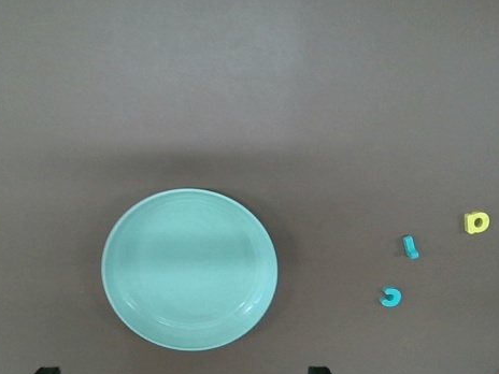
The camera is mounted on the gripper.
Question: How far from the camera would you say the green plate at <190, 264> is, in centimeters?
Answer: I'd say 48.7 cm.

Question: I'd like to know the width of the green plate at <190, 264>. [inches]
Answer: 7.7 in

